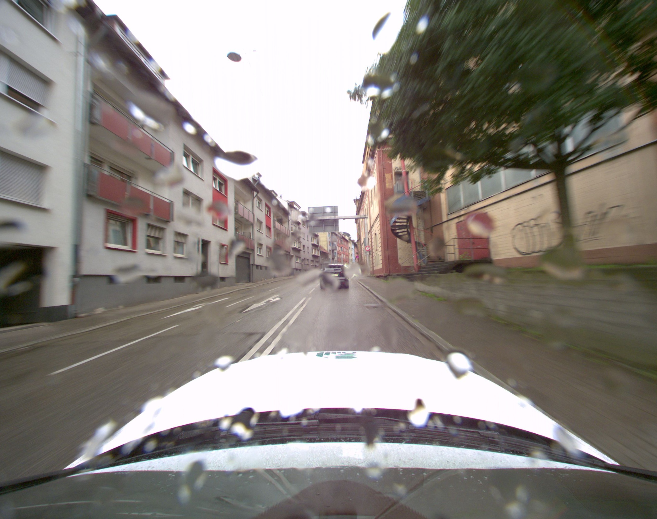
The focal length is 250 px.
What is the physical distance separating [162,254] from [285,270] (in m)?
28.0

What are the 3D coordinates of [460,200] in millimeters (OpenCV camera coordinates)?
(8075, -3633, 15621)

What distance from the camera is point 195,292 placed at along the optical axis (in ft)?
51.3

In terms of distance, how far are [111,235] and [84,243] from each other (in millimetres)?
1851

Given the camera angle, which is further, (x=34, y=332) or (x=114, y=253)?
(x=114, y=253)

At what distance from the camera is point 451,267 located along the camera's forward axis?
1263cm

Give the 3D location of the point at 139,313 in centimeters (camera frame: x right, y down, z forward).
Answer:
(-737, 209, 936)

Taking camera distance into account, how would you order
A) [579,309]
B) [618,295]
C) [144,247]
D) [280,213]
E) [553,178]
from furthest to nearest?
[280,213] → [144,247] → [553,178] → [579,309] → [618,295]

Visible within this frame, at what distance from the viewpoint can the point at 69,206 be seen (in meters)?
8.33

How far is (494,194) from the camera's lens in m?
13.0

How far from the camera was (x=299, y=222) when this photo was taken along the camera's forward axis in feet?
164

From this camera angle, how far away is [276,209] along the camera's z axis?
120 ft

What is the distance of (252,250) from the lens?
2580cm

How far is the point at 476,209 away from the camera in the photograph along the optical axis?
14.2 metres

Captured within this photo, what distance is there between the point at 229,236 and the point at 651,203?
22598 mm

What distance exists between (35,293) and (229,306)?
581 cm

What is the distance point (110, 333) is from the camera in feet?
22.1

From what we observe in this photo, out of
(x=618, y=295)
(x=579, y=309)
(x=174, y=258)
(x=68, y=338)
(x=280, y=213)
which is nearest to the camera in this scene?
(x=618, y=295)

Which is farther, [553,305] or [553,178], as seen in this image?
[553,178]

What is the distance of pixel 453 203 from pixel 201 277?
1798 centimetres

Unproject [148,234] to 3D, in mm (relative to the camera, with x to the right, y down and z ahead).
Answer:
(-9035, -1166, 12060)

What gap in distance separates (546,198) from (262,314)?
12246 mm

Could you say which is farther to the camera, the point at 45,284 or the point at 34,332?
the point at 45,284
